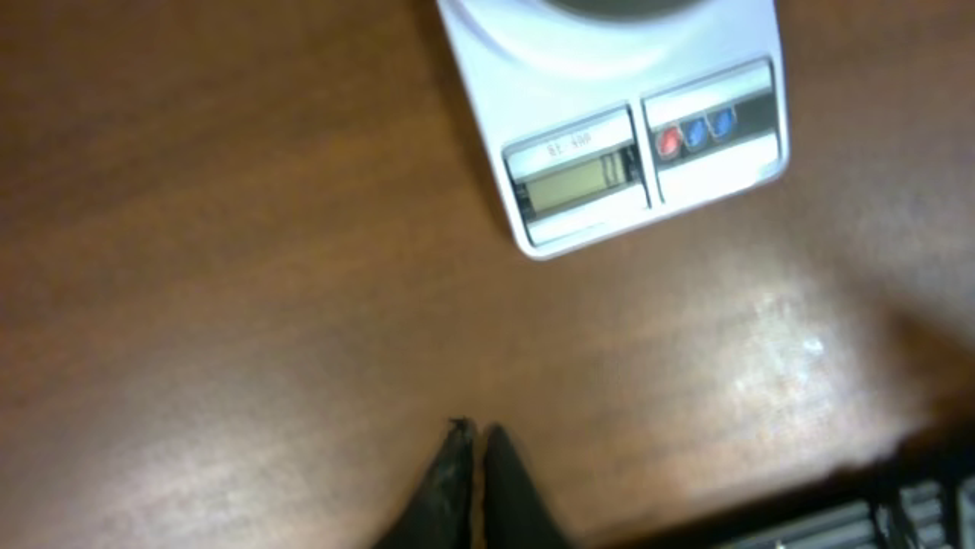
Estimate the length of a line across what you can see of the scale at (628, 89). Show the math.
Actual span ≈ 15.2 cm
Edge pixels: (482, 133), (777, 36)
Span in the image = sqrt((777 - 482)^2 + (133 - 36)^2) = 311 px
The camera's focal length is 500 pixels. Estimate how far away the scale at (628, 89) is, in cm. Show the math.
Depth = focal length * actual span / span in the image = 500 * 15.2 / 311 = 24.4 cm
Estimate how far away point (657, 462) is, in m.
0.324
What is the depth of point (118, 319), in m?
0.280
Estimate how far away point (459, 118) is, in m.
0.263
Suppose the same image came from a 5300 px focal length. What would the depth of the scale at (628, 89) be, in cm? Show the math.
Depth = focal length * actual span / span in the image = 5300 * 15.2 / 311 = 259.0 cm
